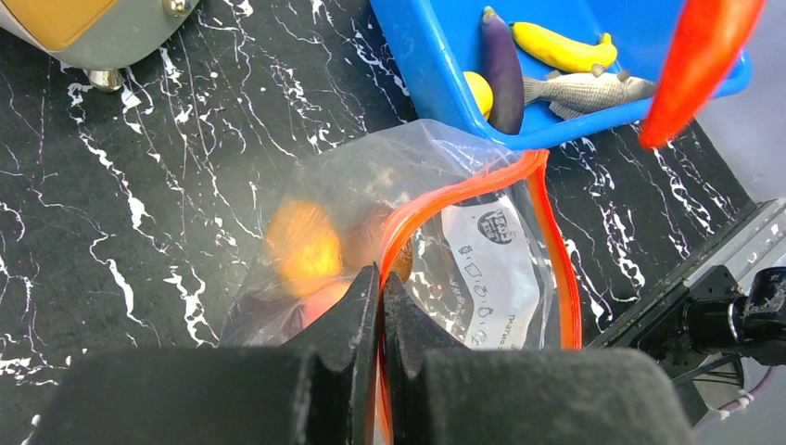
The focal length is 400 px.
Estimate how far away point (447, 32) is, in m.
0.493
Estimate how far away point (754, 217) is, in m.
0.575
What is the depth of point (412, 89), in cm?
43.3
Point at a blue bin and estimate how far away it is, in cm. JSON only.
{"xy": [429, 27], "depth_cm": 33.3}
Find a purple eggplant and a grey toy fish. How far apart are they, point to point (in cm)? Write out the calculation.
Purple eggplant: at (500, 56), depth ≈ 45.2 cm
Grey toy fish: at (582, 93), depth ≈ 48.7 cm
Difference in the image plane ≈ 11.4 cm
Depth difference = 48.7 − 45.2 = 3.5 cm
Total distance = √(difference in the image plane² + depth difference²) = √(11.4² + 3.5²) = 11.9 cm
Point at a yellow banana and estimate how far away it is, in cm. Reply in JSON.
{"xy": [564, 53], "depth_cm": 50.1}
